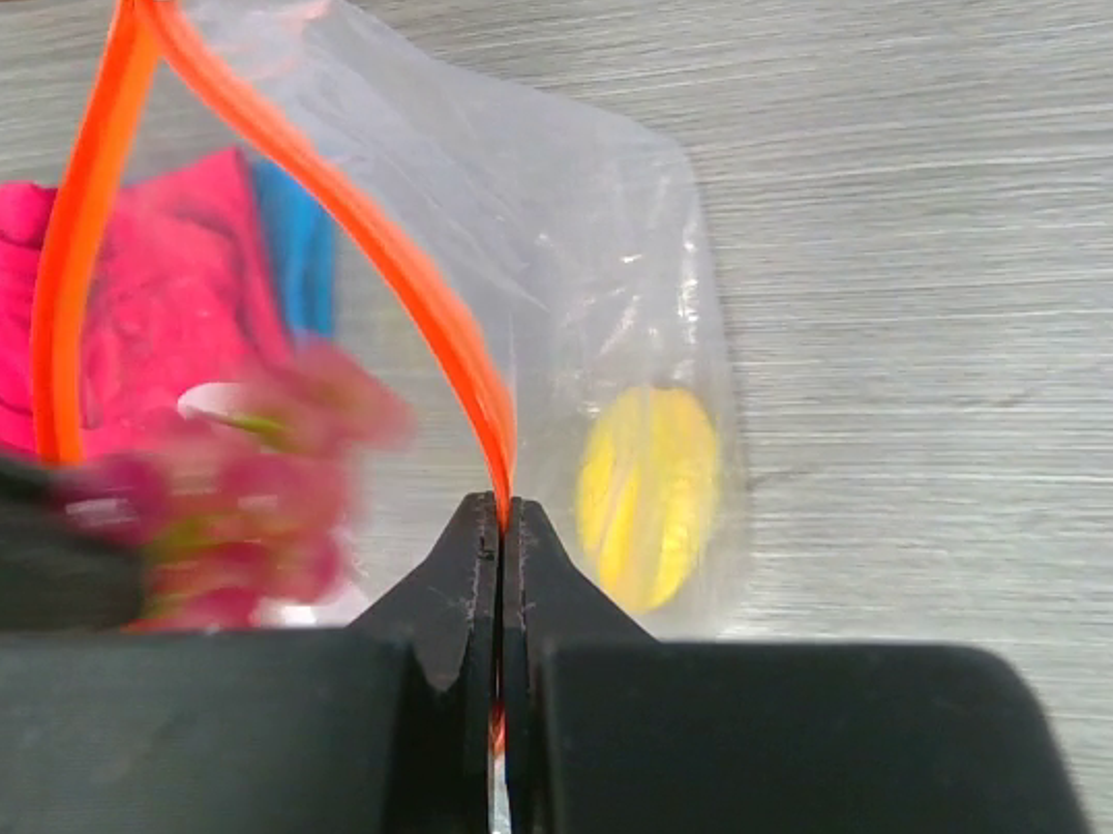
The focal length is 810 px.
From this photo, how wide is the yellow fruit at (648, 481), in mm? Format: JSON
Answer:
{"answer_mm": 63}
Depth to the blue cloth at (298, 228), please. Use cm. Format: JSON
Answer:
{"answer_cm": 40.4}
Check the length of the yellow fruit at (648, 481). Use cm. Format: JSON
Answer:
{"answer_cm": 10.4}
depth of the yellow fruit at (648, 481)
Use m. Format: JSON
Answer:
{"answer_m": 0.373}
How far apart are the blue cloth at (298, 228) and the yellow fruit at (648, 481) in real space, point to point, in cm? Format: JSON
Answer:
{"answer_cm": 21.2}
